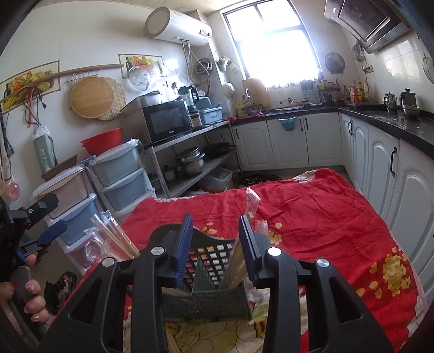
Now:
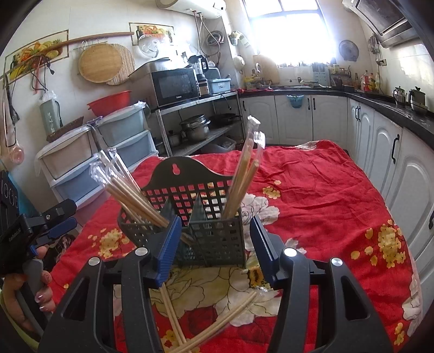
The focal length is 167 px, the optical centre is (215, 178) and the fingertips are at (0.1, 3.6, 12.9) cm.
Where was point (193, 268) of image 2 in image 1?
[200, 322]
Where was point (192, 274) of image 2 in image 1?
[200, 329]
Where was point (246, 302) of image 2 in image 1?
[254, 350]
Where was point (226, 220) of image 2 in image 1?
[230, 290]
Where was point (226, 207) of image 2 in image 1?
[228, 272]
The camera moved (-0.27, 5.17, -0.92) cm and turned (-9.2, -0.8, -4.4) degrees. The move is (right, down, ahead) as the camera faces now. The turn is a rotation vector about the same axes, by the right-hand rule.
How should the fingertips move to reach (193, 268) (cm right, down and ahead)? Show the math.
Match in image 1: (200, 322)
Lens distortion: too large to triangulate
Estimated depth ≈ 22.9 cm
Right of the camera ≈ -3.4 cm
Down from the camera ≈ 13.8 cm
From the fingertips = (right, down, depth) - fingertips = (-3.4, 13.8, 22.9) - (0.1, 3.6, 12.9) = (-3.5, 10.2, 10.0) cm
Between the fingers? no
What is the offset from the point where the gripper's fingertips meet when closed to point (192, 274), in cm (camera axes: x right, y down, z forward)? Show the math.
Match in image 1: (200, 329)
Lens distortion: too large to triangulate
Estimated depth ≈ 21.9 cm
Right of the camera ≈ -3.4 cm
Down from the camera ≈ 14.3 cm
From the fingertips = (right, down, depth) - fingertips = (-3.4, 14.3, 21.9) - (0.1, 3.6, 12.9) = (-3.5, 10.7, 9.0) cm
Between the fingers? no
